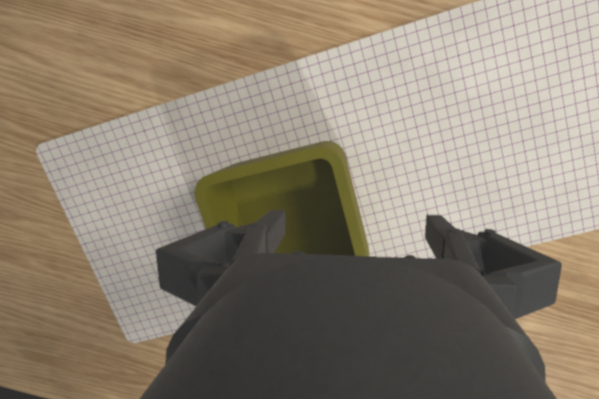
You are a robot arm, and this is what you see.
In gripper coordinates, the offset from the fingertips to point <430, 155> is 62 mm to the right, 23 mm up and 105 mm forward.
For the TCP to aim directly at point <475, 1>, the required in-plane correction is 89 mm to the right and 139 mm up.
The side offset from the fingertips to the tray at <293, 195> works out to 53 mm to the left.
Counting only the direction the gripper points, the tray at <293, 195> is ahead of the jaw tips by 102 mm.
